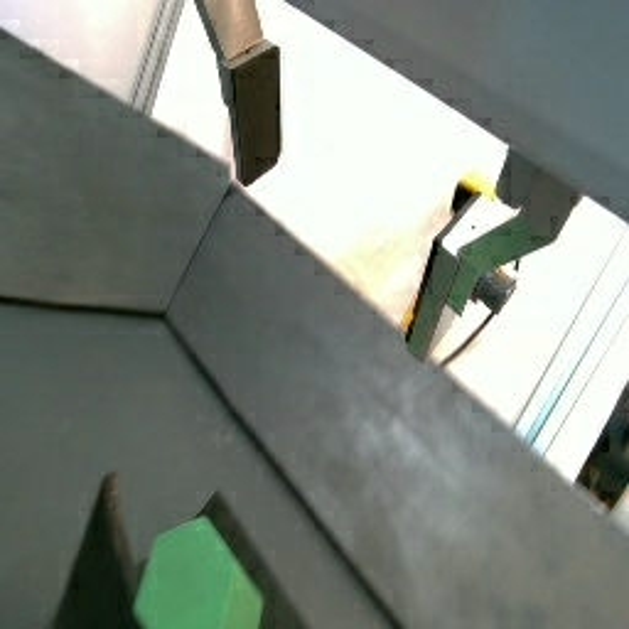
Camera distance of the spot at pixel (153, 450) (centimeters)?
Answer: 33.2
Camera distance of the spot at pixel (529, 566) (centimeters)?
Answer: 35.0
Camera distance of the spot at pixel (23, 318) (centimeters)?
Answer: 36.3
